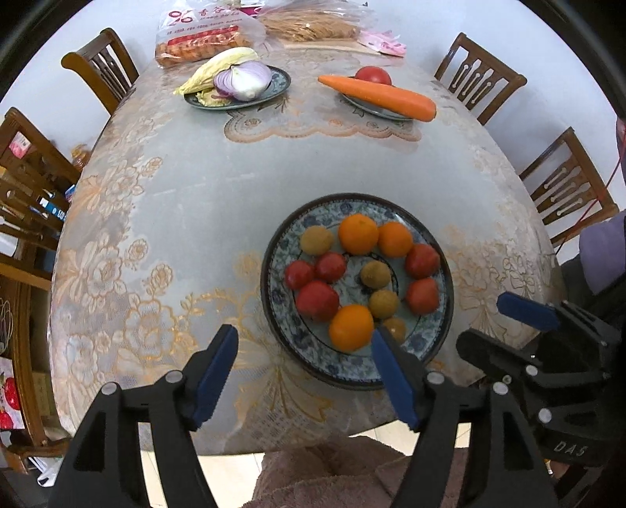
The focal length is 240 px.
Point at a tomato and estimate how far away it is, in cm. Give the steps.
Position in the image: (331, 265)
Opposite edges: (317, 260), (343, 273)
Span in the image = sqrt((343 - 317)^2 + (273 - 260)^2) = 29 px
Physical span ≈ 2.4 cm
Depth = focal length * physical span / span in the image = 240 * 2.4 / 29 = 19.9 cm
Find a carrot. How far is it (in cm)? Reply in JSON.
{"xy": [407, 103], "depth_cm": 26.5}
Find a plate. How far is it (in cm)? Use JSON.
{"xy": [303, 337], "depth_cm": 18.2}
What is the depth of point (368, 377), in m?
0.170
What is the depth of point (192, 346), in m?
0.181
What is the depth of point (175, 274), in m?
0.201
